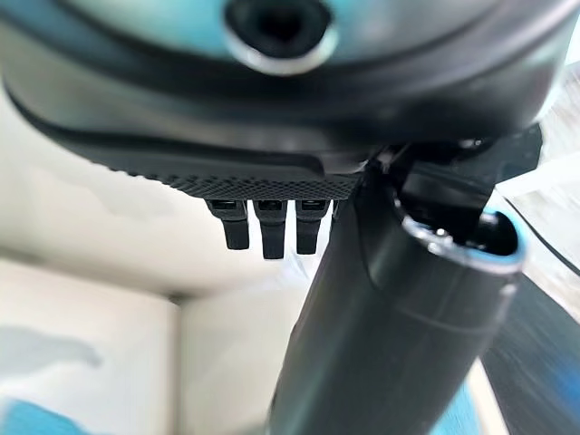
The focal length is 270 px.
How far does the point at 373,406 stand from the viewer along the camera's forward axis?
0.079 meters

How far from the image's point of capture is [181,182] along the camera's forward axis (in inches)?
2.88

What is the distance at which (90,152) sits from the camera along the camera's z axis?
0.060m

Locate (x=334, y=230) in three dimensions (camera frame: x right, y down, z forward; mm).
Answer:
(9, 1, 76)

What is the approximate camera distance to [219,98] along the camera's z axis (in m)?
0.050

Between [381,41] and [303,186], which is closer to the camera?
[381,41]

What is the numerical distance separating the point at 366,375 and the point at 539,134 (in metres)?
0.078

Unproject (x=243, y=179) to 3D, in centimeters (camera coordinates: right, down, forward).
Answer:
(-1.6, -1.3, 7.2)

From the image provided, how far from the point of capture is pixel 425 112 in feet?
0.169

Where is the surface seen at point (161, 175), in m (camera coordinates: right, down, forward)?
(-0.035, -0.013, 0.069)

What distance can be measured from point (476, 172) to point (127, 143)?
0.077 meters

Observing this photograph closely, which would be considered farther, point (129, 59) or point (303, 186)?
point (303, 186)

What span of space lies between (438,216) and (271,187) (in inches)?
1.76

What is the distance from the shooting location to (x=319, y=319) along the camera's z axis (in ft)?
0.272

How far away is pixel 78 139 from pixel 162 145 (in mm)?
17

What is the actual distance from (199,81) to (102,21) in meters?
0.015

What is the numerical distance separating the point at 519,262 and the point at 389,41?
0.053 m

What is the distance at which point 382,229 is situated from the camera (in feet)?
0.208

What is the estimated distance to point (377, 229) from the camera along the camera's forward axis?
65mm

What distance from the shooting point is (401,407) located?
0.077 metres

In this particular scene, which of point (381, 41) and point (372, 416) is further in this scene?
point (372, 416)
